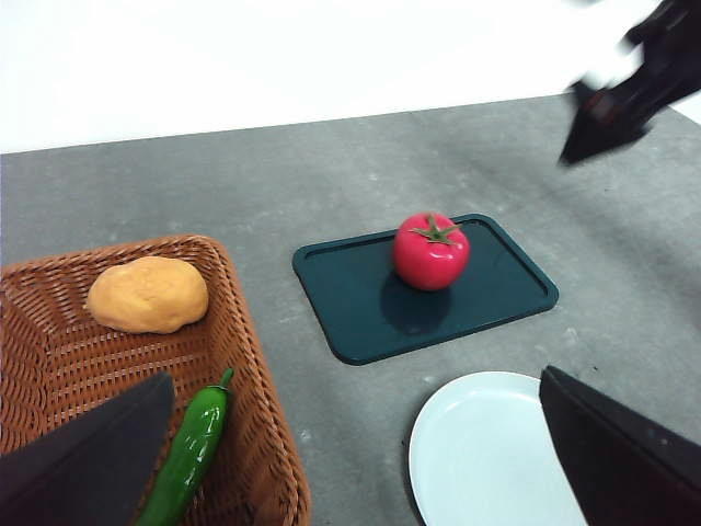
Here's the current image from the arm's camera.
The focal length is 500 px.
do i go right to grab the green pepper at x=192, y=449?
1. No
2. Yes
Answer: 1
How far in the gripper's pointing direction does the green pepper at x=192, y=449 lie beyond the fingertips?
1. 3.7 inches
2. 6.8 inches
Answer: 2
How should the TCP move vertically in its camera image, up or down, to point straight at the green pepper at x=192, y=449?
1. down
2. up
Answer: 1
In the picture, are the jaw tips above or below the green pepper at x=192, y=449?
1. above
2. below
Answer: 1
